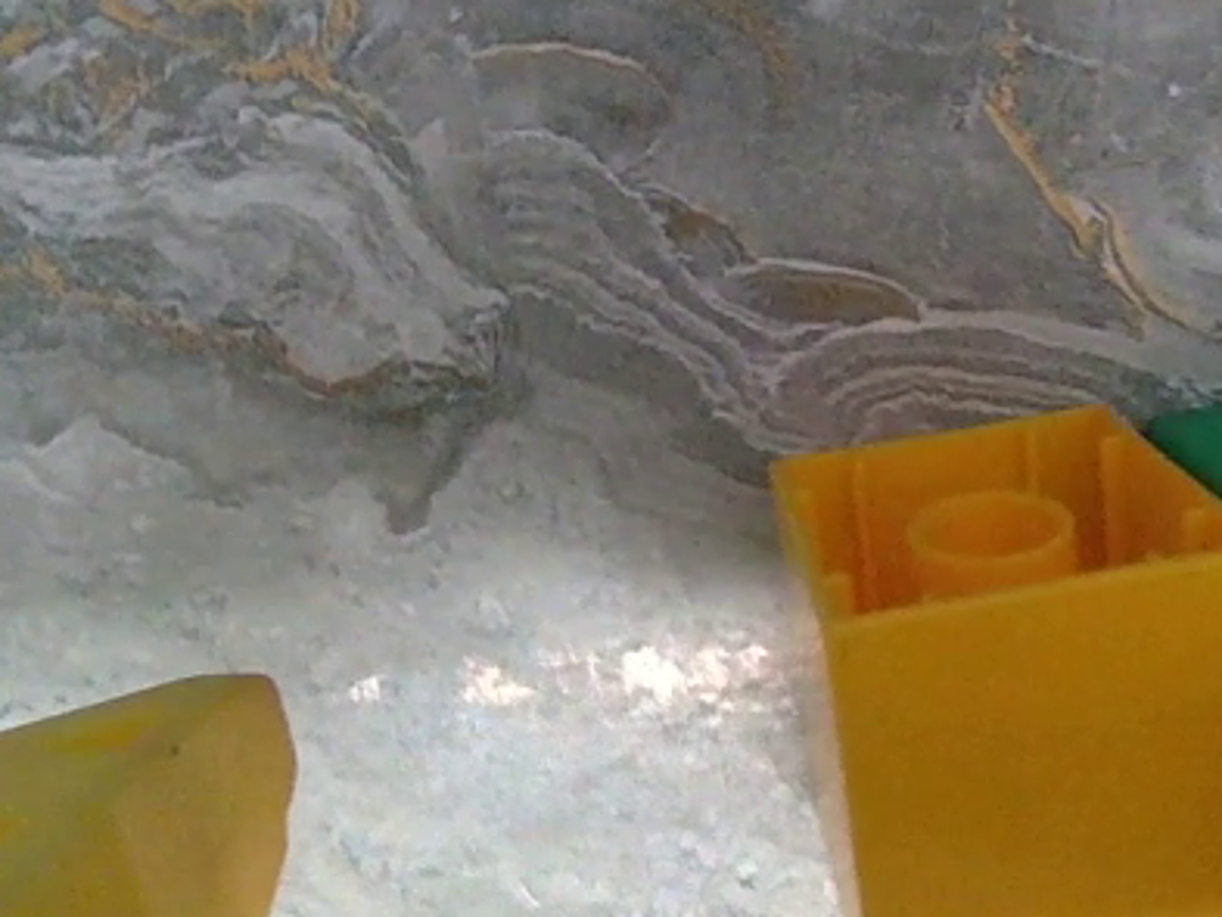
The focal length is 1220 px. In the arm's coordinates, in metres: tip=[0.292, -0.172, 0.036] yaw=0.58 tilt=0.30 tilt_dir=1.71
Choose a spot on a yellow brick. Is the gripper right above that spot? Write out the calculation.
Yellow brick: at (1049, 716)
Spot straight below the gripper: (739, 616)
Gap right in the image ≈ 0.018 m
Gap up in the image ≈ 0.006 m (as if seen from straight overhead; perspective puts the point's pixel below the landing spot)
Image right, in the arm's axes = (cos(yaw), sin(yaw)) = (cos(0.58), sin(0.58)) = (0.836, 0.548)
Image up, in the arm's axes = (-sin(yaw), cos(yaw)) = (-0.548, 0.836)
Move = gap right × image right + gap up × image up = 0.018 × (0.836, 0.548) + 0.006 × (-0.548, 0.836) = (0.012, 0.015) m
Goal = tip + move = (0.292, -0.172) + (0.012, 0.015) = (0.304, -0.157) m
Distance to move = √(0.012² + 0.015²) = 0.019 m
Lined up (within 0.02 m)? 0.019 < 0.02, so yes
